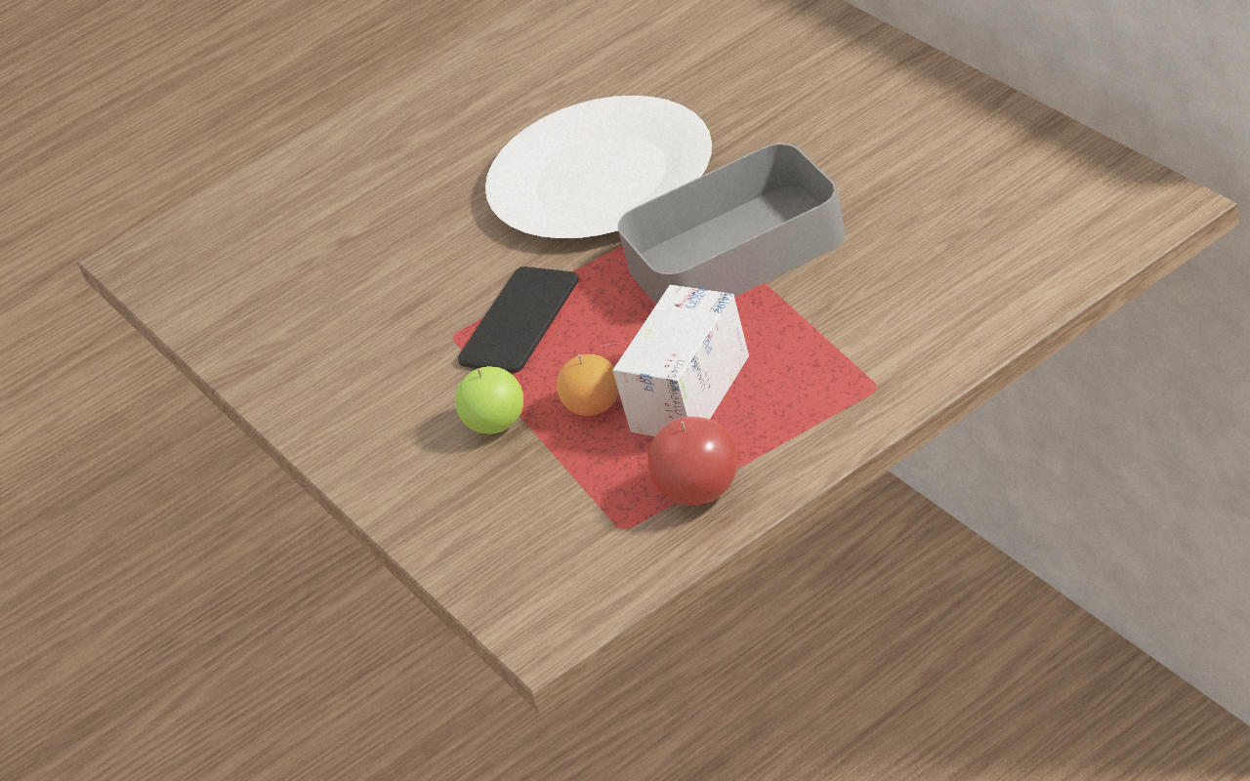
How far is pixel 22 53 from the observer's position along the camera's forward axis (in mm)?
5044

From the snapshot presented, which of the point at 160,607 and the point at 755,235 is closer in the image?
the point at 755,235

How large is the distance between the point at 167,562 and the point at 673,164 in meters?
1.435

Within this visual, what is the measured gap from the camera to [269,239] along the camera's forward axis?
2.741 m

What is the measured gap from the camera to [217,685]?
3565 mm

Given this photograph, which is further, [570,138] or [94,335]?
[94,335]

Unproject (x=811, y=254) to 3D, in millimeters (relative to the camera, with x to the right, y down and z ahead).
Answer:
(186, -137, 2502)

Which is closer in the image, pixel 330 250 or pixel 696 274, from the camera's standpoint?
pixel 696 274

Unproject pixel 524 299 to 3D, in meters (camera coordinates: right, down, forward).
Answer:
(-0.102, -0.093, 2.548)

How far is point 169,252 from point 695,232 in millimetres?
608

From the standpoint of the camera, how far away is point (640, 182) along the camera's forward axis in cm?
266.2

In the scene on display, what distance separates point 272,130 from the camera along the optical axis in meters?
4.625

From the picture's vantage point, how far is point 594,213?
2.639 m

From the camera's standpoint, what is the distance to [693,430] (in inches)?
88.22

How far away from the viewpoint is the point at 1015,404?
10.371 feet

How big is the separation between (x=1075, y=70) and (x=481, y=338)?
0.695m

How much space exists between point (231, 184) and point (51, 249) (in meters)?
1.754

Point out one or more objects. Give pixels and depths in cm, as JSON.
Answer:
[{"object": "box", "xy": [681, 359], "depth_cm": 230.9}, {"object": "bin", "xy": [734, 225], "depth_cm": 257.2}]
